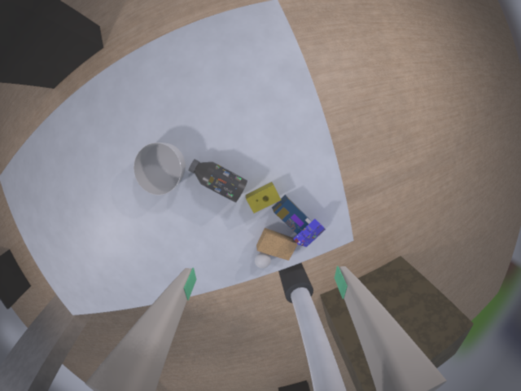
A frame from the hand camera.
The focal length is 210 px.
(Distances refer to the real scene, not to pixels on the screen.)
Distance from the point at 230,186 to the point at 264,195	8 centimetres
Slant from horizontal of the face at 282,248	0 degrees
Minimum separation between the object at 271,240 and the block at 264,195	6 centimetres
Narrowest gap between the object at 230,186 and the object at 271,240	11 centimetres
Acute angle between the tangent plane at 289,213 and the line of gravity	90 degrees
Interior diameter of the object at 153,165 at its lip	12 centimetres
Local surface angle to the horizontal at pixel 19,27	90 degrees
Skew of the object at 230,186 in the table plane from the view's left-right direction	30 degrees
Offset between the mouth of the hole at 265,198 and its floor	1 centimetre
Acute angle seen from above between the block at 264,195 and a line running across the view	26 degrees
